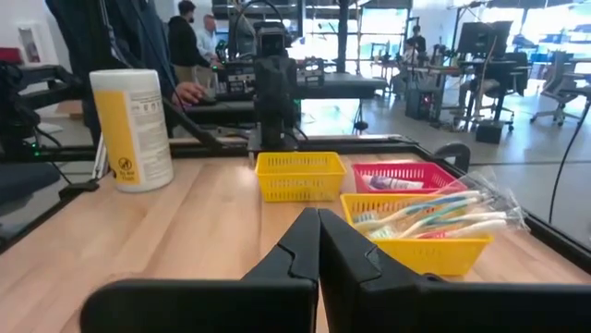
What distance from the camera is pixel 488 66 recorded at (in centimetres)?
388.9

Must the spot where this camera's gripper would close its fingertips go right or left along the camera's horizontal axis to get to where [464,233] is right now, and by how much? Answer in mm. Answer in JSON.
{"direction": "right", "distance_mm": 185}

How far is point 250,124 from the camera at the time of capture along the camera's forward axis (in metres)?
1.070

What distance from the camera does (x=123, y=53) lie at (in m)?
0.659

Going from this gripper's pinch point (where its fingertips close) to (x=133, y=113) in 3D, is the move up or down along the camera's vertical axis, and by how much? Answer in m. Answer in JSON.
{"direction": "up", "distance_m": 0.110}

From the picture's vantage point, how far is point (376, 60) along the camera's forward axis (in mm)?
4494

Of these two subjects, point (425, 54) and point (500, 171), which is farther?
point (425, 54)

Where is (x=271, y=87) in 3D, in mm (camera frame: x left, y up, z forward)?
(37, 140, 525)

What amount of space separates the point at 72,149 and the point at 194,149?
28.8 centimetres

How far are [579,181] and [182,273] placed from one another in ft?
11.690

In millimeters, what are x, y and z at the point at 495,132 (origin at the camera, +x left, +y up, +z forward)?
(-2572, 446, 3774)

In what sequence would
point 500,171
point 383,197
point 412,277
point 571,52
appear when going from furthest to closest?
point 571,52
point 500,171
point 383,197
point 412,277

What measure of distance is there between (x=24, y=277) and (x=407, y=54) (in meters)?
4.991

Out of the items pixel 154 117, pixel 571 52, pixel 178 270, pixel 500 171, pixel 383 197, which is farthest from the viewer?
pixel 571 52

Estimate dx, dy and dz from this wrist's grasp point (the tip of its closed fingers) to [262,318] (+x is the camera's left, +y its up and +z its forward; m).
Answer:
(0.014, 0.001, -0.074)

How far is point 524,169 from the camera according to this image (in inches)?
115.68

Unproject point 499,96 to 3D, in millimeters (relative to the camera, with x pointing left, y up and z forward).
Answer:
(-2761, 951, 3974)

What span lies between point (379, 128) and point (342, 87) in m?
3.499

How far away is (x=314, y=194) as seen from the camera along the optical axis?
0.507 metres

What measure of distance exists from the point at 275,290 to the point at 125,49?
2.555 ft

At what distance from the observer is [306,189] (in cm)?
49.9

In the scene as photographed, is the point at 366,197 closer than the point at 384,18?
Yes

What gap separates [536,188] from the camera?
2538 mm

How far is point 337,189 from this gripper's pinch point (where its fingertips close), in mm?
402

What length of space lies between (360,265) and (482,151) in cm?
404.1

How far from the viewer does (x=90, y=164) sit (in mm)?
712
